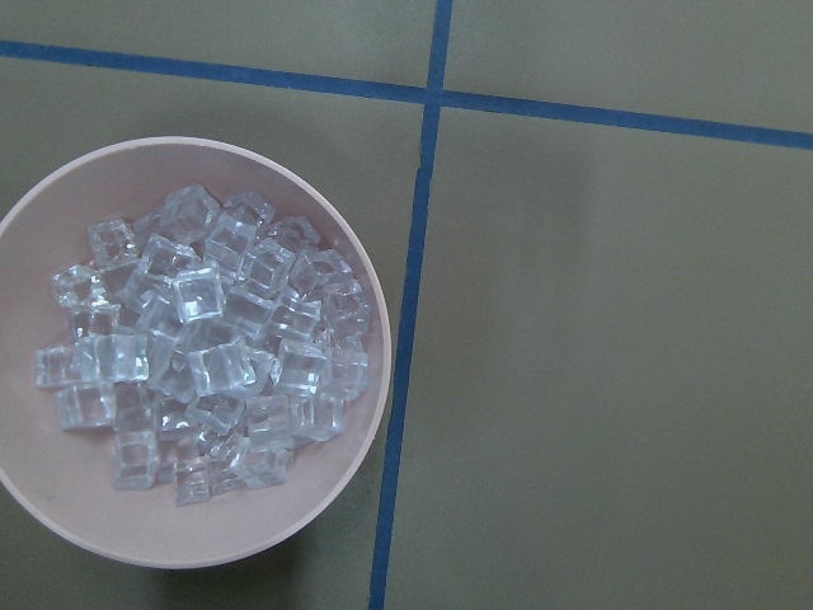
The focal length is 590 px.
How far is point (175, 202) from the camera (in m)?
0.322
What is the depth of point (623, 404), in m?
0.375
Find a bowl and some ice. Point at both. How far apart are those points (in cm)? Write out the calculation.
Bowl: pixel (57, 473), depth ≈ 30.1 cm
Ice: pixel (114, 247), depth ≈ 32.3 cm
Offset across the image ≈ 12.0 cm
Depth offset = 32.3 − 30.1 = 2.2 cm
Total distance = √(offset across the image² + depth offset²) = √(12.0² + 2.2²) = 12.2 cm
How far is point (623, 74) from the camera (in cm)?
37.1
